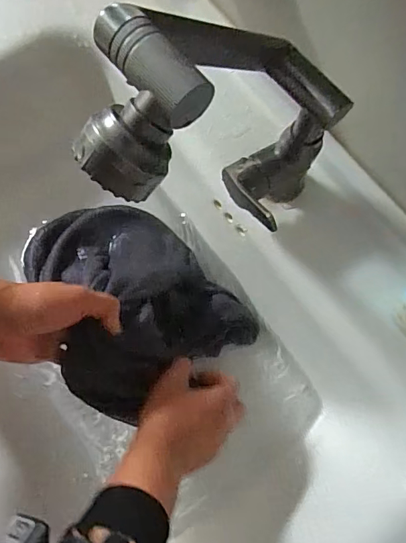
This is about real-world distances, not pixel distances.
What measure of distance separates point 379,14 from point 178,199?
313 millimetres

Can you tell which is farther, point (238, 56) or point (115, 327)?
point (115, 327)

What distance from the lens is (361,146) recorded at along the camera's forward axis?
0.70 m

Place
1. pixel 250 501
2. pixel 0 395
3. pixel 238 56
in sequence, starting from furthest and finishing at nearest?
pixel 250 501
pixel 0 395
pixel 238 56

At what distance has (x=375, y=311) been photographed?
0.48 metres

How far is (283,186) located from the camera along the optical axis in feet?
1.58

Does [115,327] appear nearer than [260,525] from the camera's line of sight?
Yes

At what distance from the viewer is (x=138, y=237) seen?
549mm

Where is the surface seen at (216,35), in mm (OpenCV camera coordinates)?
(6, -148, 282)

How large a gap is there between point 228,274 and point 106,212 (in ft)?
0.57

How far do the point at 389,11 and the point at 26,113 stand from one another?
1.447 ft

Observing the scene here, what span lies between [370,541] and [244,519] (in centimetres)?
11.5

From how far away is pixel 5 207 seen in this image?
531mm

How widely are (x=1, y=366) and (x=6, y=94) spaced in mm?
322

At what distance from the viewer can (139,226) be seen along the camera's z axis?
55.7 centimetres

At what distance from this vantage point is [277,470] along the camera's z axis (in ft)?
1.68

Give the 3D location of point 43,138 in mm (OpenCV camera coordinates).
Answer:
(-202, -166, 534)

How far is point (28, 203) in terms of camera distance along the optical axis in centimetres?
54.1

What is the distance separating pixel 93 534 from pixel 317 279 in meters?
0.31

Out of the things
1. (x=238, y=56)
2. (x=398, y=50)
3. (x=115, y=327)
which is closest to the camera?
(x=238, y=56)

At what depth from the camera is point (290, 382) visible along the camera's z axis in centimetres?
55.9

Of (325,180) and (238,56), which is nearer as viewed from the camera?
(238,56)

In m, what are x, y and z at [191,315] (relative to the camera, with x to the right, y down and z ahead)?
(-0.019, 0.052, 0.547)
